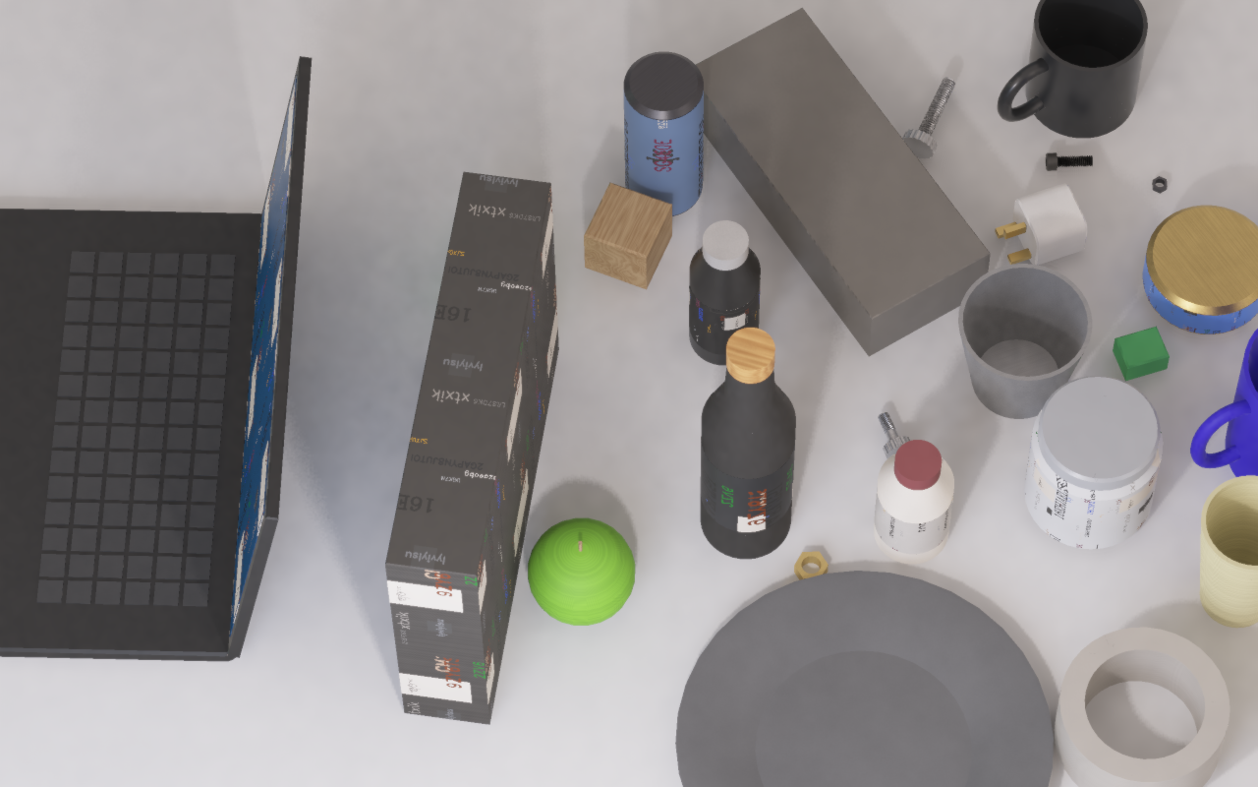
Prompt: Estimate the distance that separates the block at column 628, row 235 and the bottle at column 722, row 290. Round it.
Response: 0.1 metres

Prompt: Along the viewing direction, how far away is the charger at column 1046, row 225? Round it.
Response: 3.0 metres

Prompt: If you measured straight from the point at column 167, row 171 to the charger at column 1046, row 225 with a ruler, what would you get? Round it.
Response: 0.6 metres

